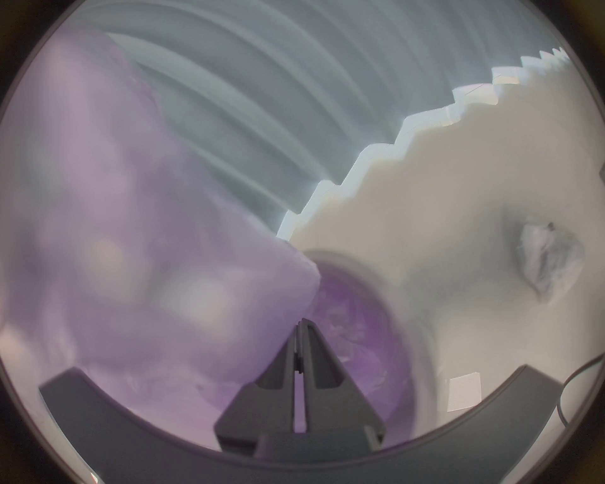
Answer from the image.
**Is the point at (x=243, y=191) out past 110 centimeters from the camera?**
Nope.

